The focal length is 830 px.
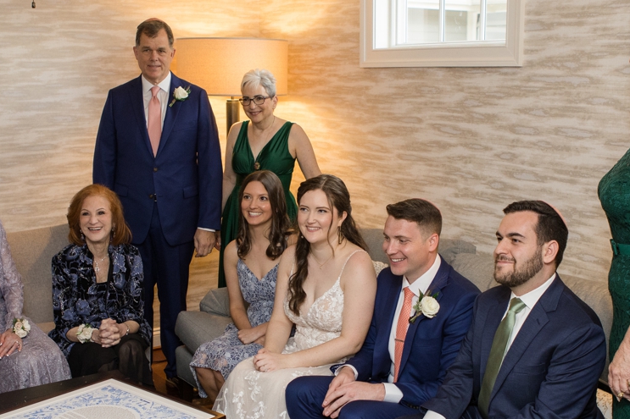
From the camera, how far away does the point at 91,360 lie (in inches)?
151

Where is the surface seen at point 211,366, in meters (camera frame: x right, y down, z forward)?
(-0.48, 0.72, 3.76)

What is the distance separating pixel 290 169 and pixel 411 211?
170cm

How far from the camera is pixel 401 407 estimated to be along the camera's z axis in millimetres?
3033

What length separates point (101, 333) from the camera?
12.7 feet

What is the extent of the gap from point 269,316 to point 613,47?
1955 mm

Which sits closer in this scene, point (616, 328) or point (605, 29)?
point (616, 328)

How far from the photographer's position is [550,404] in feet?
8.17

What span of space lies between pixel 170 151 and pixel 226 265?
0.81 meters

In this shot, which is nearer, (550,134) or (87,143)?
(550,134)

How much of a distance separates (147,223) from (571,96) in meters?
2.26

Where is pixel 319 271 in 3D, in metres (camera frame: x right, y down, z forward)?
(0.02, 0.26, 3.49)

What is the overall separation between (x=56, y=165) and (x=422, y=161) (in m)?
2.25

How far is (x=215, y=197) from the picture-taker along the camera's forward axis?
4531mm

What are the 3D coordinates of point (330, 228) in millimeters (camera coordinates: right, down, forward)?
(63, 83, 3425)

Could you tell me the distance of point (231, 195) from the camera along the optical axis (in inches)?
186

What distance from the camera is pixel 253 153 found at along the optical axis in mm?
4686

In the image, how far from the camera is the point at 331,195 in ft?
11.2

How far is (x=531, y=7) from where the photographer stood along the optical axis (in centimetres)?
398

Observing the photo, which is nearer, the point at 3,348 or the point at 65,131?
the point at 3,348

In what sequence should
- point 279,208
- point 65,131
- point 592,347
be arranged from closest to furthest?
1. point 592,347
2. point 279,208
3. point 65,131

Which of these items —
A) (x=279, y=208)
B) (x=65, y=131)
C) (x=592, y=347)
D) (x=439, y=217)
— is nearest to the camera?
(x=592, y=347)

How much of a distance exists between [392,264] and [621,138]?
1.25 m
